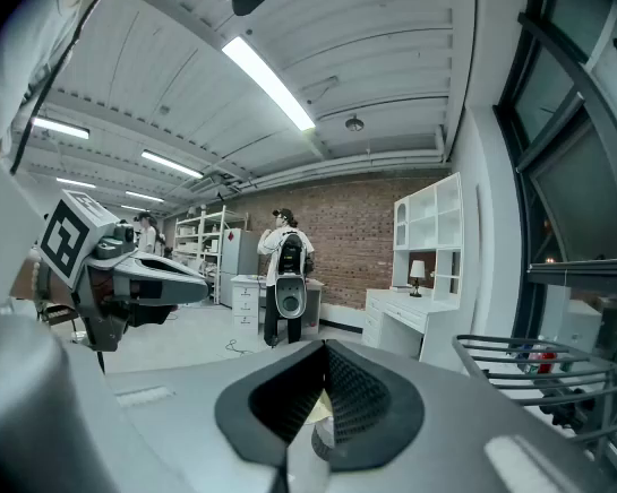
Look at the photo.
1. When you look at this picture and think about how far things are from the camera, which would you say is nearer, the surface at column 250, row 334 or the surface at column 247, row 243?
Options: the surface at column 250, row 334 | the surface at column 247, row 243
the surface at column 250, row 334
2. distance camera the surface at column 409, row 318
Options: 0.6 metres | 1.1 metres
1.1 metres
3. How far is the surface at column 247, row 243 from the surface at column 236, row 221?
Options: 1.0 metres | 0.6 metres
1.0 metres
4. How far does the surface at column 344, row 217 sit from the surface at column 336, row 102?
Options: 1.6 metres | 2.9 metres
1.6 metres
5. how far away is the surface at column 281, row 179 from the camera in this shot
Options: 3.0 metres | 0.3 metres | 1.4 metres | 0.7 metres
3.0 metres
6. Out of the surface at column 336, row 102 and the surface at column 344, row 217, which one is the farther away?
Options: the surface at column 336, row 102 | the surface at column 344, row 217
the surface at column 344, row 217
